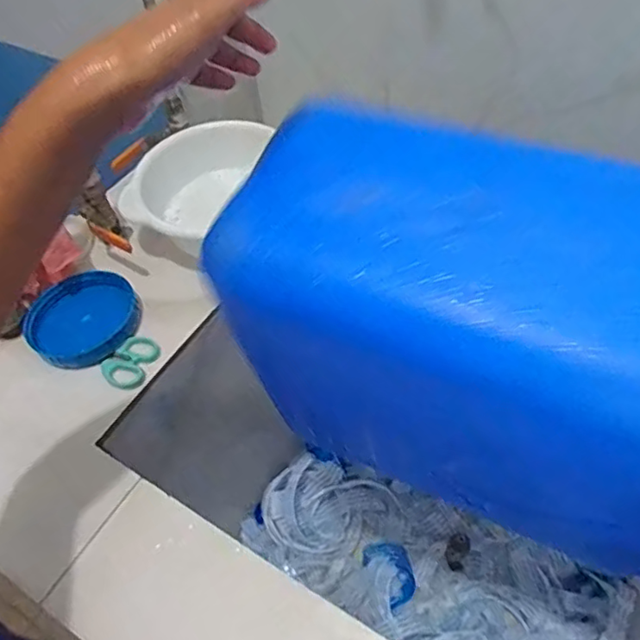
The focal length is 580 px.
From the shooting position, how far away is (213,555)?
1.662 ft

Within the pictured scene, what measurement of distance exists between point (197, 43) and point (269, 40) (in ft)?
0.370

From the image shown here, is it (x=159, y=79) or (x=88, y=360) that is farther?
(x=88, y=360)

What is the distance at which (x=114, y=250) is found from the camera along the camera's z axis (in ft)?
2.358

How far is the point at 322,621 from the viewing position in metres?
0.477

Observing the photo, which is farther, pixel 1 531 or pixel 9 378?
pixel 9 378

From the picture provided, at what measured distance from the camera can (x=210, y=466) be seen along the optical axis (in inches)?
30.50

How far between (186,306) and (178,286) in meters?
0.032

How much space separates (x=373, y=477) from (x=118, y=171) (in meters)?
0.584

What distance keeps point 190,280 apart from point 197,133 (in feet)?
0.639

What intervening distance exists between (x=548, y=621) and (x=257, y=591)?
1.642ft

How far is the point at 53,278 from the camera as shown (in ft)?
2.157

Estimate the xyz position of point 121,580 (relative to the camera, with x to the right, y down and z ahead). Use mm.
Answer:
(-171, 224, 498)

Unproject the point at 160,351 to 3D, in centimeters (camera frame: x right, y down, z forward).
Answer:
(-17.4, 3.4, 63.2)

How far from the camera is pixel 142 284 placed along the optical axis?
2.279 ft

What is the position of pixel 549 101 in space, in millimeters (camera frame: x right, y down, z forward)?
(233, -222, 588)

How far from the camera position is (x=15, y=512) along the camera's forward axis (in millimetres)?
531

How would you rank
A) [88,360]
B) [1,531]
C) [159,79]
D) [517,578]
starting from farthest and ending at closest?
[517,578], [88,360], [1,531], [159,79]

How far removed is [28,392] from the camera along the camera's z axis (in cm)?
60.7

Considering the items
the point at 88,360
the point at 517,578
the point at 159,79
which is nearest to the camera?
the point at 159,79

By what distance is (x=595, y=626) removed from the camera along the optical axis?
75.8 cm

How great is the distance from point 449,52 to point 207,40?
40.1cm

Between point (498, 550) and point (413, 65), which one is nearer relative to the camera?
point (413, 65)
